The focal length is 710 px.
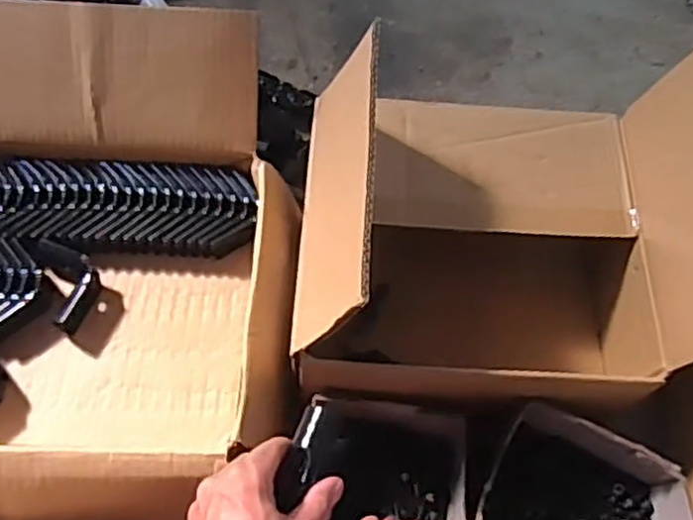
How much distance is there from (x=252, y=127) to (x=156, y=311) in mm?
194

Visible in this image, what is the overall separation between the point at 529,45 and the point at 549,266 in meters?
0.336

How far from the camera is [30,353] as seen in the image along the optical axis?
2.126ft

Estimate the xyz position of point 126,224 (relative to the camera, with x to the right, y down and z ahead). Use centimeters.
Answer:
(-20.9, -3.7, 68.2)

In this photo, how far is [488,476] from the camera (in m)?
0.613

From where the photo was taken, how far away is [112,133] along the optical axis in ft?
2.215

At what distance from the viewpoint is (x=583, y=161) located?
694 millimetres

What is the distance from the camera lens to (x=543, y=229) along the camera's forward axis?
68.1 centimetres

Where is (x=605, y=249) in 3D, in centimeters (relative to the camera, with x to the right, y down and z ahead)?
(27.0, -1.5, 74.9)

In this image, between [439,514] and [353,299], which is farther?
[439,514]

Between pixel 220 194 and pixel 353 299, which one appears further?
pixel 220 194

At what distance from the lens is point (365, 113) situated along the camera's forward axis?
0.556m

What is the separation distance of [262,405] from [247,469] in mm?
160

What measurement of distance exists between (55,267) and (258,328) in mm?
204

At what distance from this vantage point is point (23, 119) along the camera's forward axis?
2.208 ft

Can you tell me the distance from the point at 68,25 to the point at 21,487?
39.5 cm

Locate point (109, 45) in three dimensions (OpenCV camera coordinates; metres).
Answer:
(-0.221, -0.203, 0.648)

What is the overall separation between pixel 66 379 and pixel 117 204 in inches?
6.49

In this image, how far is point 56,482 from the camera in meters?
0.561

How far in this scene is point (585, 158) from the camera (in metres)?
0.695
